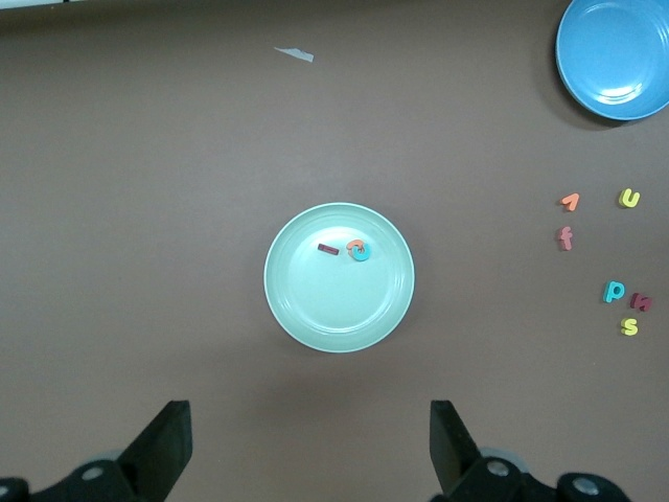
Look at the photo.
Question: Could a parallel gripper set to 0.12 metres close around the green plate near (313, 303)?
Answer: No.

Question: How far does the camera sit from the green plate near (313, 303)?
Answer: 54.9 centimetres.

